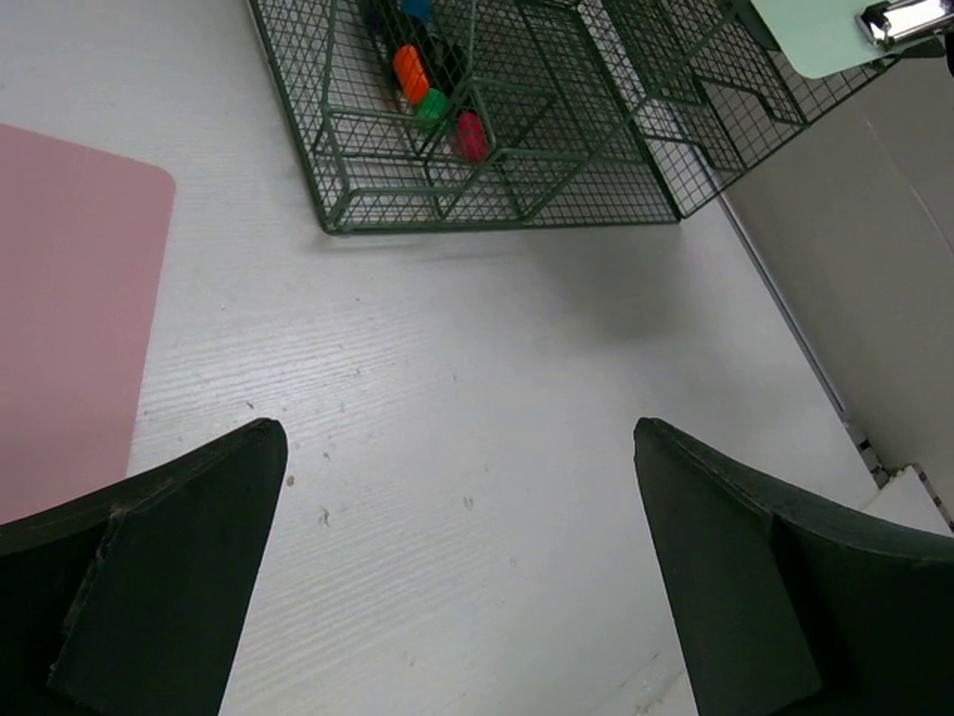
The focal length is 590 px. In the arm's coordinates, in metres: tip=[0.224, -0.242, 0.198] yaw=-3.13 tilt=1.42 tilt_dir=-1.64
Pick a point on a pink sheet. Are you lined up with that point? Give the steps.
Pink sheet: pixel (84, 212)
Where the gripper would land if lowered vertically: (287, 561)
Error right in the picture ≈ -0.138 m
Error up in the picture ≈ 0.169 m
Picture right, in the arm's axes = (cos(yaw), sin(yaw)) = (cos(-3.13), sin(-3.13)) = (-1.000, -0.012)
Picture up, in the arm's axes = (-sin(yaw), cos(yaw)) = (0.012, -1.000)
Move = error right × picture right + error up × picture up = -0.138 × (-1.000, -0.012) + 0.169 × (0.012, -1.000) = (0.140, -0.167) m
Goal = tip + move = (0.224, -0.242) + (0.140, -0.167) = (0.364, -0.409) m
Distance to move = √(0.140² + (-0.167)²) = 0.218 m
Lined up (within 0.02 m)? 0.218 ≥ 0.02, so no
